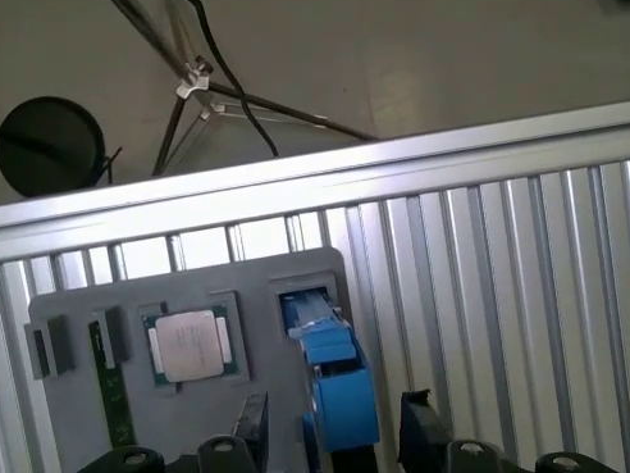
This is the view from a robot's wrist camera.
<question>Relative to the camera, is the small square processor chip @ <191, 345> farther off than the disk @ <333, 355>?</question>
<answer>Yes</answer>
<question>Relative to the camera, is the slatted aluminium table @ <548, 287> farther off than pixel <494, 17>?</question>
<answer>No</answer>
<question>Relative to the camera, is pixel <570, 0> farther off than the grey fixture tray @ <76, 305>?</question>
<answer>Yes</answer>
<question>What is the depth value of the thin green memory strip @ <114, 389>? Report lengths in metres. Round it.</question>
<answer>Approximately 0.31 metres</answer>
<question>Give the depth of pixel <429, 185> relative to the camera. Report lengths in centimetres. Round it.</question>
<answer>Approximately 34 centimetres</answer>
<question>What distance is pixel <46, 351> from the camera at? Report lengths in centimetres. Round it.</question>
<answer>Approximately 30 centimetres</answer>
